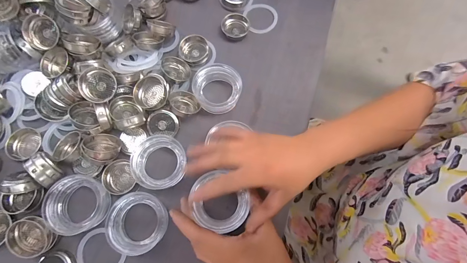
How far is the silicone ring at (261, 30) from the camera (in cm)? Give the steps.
Endpoints: (242, 14), (277, 14)
Actual size ≈ 5.8 cm
Size in pixels = 277 - 242 = 35 px
Focal length ≈ 250 px
Distance = focal length · actual size / size in pixels = 250 · 5.8 / 35 = 41.4 cm
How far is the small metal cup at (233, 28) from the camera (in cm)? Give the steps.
Endpoints: (220, 26), (249, 26)
Actual size ≈ 4.7 cm
Size in pixels = 249 - 220 = 29 px
Distance = focal length · actual size / size in pixels = 250 · 4.7 / 29 = 40.5 cm
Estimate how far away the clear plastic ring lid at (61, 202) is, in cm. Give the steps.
Endpoints: (41, 205), (111, 205)
Actual size ≈ 8.6 cm
Size in pixels = 111 - 41 = 70 px
Distance = focal length · actual size / size in pixels = 250 · 8.6 / 70 = 30.7 cm
